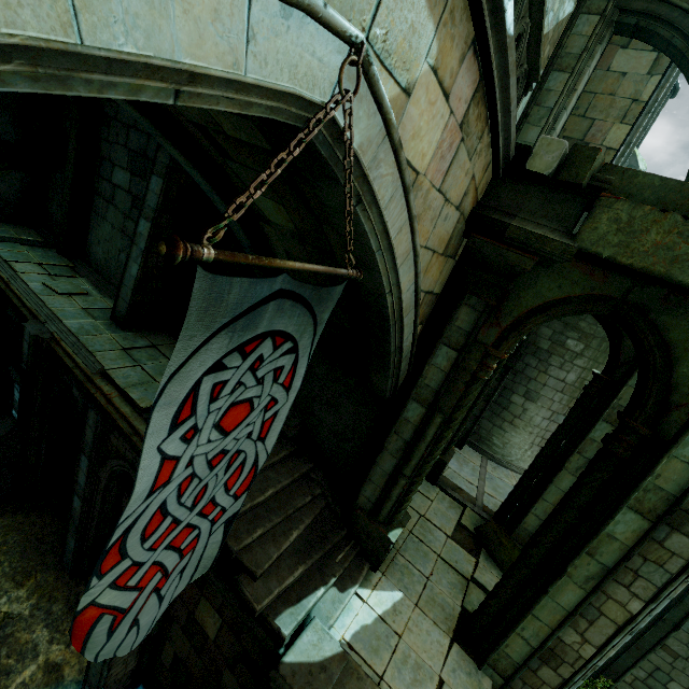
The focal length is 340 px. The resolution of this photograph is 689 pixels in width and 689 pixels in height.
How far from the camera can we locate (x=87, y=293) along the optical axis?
35.3 feet

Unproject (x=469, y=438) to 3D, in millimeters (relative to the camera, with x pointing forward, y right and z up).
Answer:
(14328, 5216, -3918)

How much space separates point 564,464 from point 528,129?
27.4 ft

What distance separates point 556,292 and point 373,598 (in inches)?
252

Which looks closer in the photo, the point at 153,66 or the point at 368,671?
the point at 153,66

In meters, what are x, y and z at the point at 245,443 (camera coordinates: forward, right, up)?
(3.29, -0.94, -0.94)

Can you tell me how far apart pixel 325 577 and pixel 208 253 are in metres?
6.63

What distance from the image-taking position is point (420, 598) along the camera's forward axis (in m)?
7.04

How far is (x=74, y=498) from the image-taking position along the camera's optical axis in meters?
8.18

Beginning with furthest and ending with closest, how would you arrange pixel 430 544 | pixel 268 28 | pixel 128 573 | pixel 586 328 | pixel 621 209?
pixel 586 328
pixel 430 544
pixel 621 209
pixel 128 573
pixel 268 28

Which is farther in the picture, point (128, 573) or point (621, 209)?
point (621, 209)

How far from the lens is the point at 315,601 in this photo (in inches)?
233

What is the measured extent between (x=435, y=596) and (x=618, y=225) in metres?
7.54

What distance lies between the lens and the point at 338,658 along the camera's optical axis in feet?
17.4

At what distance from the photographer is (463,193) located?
4855 mm

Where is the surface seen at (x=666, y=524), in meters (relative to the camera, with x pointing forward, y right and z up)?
(4.75, 4.44, -2.48)

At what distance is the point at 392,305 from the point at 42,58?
4043 mm

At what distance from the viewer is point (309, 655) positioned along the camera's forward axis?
17.1ft

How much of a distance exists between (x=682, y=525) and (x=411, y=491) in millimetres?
3913

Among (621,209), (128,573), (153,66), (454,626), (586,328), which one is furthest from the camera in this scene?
(586,328)

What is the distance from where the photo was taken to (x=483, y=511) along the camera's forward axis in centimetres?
1050

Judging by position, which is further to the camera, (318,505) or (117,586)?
(318,505)

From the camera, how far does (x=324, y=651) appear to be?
5.32 m
